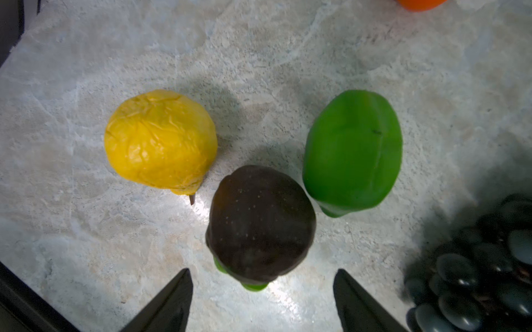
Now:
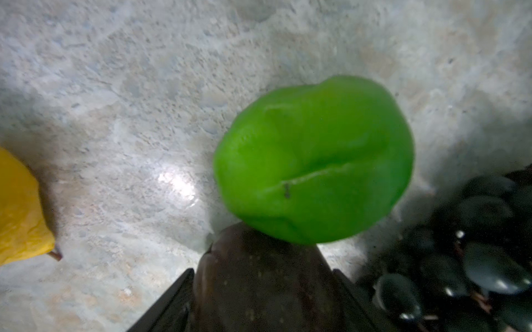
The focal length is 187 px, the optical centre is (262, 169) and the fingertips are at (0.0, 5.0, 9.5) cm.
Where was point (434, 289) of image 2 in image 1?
[485, 267]
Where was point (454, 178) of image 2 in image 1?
[493, 195]
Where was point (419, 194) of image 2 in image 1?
[465, 203]
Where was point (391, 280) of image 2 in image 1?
[450, 256]
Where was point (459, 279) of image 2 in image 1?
[507, 259]
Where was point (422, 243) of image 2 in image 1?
[472, 237]
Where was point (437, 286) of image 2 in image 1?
[487, 265]
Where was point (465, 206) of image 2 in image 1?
[506, 207]
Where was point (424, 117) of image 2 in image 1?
[470, 144]
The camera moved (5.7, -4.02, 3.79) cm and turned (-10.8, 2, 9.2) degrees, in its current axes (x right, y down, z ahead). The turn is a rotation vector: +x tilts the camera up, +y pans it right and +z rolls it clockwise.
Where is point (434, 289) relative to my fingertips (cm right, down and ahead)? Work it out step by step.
Same point in image 1: (485, 267)
Lens distortion: small
Without the rotation = (485, 267) rotated by (10.8, -2, -9.2) degrees = (467, 191)
Shift in y = 191 − 289 = -98 px
Pixels from centre = 191 − 169 = 22 px
Depth = (focal length × move down − pixels from centre × move ahead) ÷ shift = (187 × (-4.02) − 22 × 3.79) ÷ (-98) = (-751.74 − 83.38) ÷ (-98) = -835.12 ÷ (-98) = 8.5 cm
Right of the camera ≈ 7.9 cm
Down from the camera ≈ 5.2 cm
From the fingertips = (right, down, depth) − fingertips = (7.9, 5.2, 8.5) − (0.0, 5.0, 9.5) = (7.9, 0.2, -1.0) cm
Would the fingertips close on that exact spot? no
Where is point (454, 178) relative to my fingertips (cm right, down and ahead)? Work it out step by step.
Same point in image 1: (493, 195)
Lens distortion: small
Without the rotation = (493, 195) rotated by (10.8, -2, -9.2) degrees = (478, 124)
Shift in y = 124 − 178 = -54 px
Pixels from centre = 124 − 169 = -45 px
Depth = (focal length × move down − pixels from centre × move ahead) ÷ shift = (187 × (-4.02) − (-45) × 3.79) ÷ (-54) = (-751.74 − (-170.55)) ÷ (-54) = -581.19 ÷ (-54) = 10.8 cm
Right of the camera = (x − centre x) × depth ÷ focal length = (454 − 262) × 10.8 ÷ 187 = 11.1 cm
Down from the camera = (y − centre y) × depth ÷ focal length = (178 − 169) × 10.8 ÷ 187 = 0.5 cm
From the fingertips = (right, down, depth) − fingertips = (11.1, 0.5, 10.8) − (0.0, 5.0, 9.5) = (11.1, -4.5, 1.3) cm
Would the fingertips close on that exact spot? no
